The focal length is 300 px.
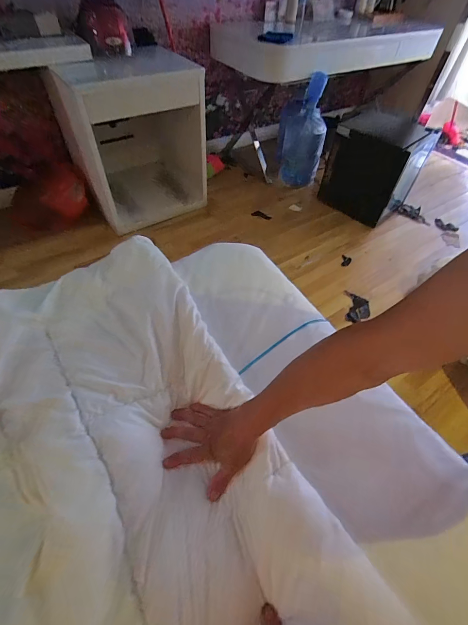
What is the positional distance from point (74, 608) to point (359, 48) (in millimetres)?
2435

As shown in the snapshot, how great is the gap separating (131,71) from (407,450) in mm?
1842

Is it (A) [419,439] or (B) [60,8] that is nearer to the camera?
(A) [419,439]

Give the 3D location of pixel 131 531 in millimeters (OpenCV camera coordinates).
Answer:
(-143, 305, 414)

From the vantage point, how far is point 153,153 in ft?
5.41

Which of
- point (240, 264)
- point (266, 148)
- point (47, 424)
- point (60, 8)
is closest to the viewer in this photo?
point (47, 424)

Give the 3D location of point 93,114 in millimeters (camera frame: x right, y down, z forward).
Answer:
(-566, -800, 1200)

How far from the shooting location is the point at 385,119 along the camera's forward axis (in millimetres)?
1703

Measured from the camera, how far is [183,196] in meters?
1.85

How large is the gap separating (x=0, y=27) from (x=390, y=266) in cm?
205.5

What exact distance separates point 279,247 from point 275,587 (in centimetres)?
142.9

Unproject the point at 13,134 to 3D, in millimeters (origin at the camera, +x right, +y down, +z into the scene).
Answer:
(-1117, -900, 1507)

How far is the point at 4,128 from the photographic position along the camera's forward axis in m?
1.46

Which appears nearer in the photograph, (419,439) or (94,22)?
(419,439)

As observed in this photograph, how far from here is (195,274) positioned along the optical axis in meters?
0.74

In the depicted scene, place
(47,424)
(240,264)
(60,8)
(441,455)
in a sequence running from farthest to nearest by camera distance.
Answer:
1. (60,8)
2. (240,264)
3. (441,455)
4. (47,424)

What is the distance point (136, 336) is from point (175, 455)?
236 millimetres

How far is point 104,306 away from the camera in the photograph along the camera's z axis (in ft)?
2.06

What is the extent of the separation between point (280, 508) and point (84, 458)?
1.009 feet

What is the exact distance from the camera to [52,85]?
137.8cm

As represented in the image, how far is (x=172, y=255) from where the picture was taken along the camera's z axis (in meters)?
1.71

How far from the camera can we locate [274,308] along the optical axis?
2.301 ft
